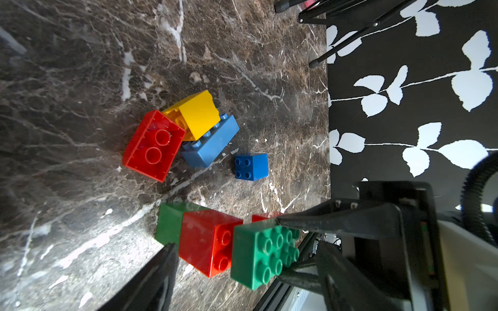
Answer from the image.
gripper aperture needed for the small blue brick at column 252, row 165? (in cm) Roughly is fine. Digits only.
3
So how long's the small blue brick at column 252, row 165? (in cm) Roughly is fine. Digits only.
5
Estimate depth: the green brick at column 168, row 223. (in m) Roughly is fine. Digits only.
0.15
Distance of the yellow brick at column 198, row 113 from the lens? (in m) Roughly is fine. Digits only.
0.16
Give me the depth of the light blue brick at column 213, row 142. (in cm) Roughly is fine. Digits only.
18
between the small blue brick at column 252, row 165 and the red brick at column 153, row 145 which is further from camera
small blue brick
